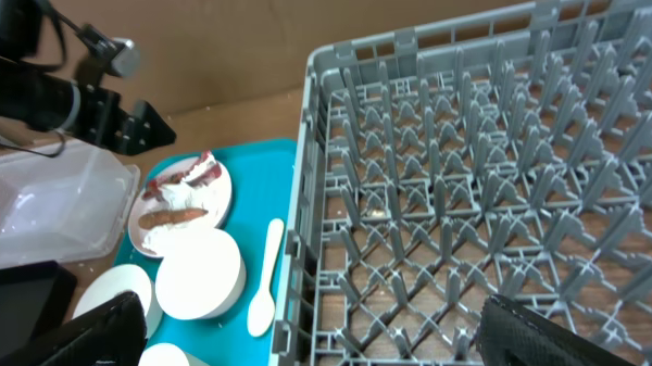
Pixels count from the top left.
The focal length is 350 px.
Prompt: How far away from the fingertips is the white bowl seen at (201, 273)?
Response: 0.415m

Prompt: Can you confirm the grey dish rack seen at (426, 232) lies to the right of the end effector? Return a boolean.
Response: true

Prompt: Going 0.6m along the direction the fingers point: short of the grey dish rack still? Return a boolean.
Response: false

